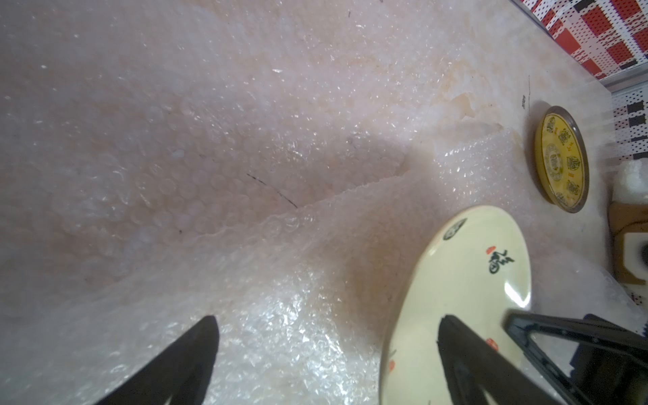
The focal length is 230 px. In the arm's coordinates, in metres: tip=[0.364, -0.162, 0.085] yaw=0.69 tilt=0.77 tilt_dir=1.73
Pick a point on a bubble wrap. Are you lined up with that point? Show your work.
Bubble wrap: at (245, 280)
Spot straight below the gripper: (281, 294)
Error right in the image ≈ -0.024 m
Error up in the image ≈ 0.010 m
Image right, in the arm's axes = (cos(yaw), sin(yaw)) = (cos(0.69), sin(0.69)) = (0.771, 0.637)
Image up, in the arm's axes = (-sin(yaw), cos(yaw)) = (-0.637, 0.771)
Move = error right · image right + error up · image up = -0.024 · (0.771, 0.637) + 0.010 · (-0.637, 0.771) = (-0.025, -0.008) m
New position = tip + move = (0.364, -0.162) + (-0.025, -0.008) = (0.339, -0.170) m
Length of the move = √((-0.025)² + (-0.008)²) = 0.026 m
Lined up (within 0.02 m)? 0.026 ≥ 0.02, so no
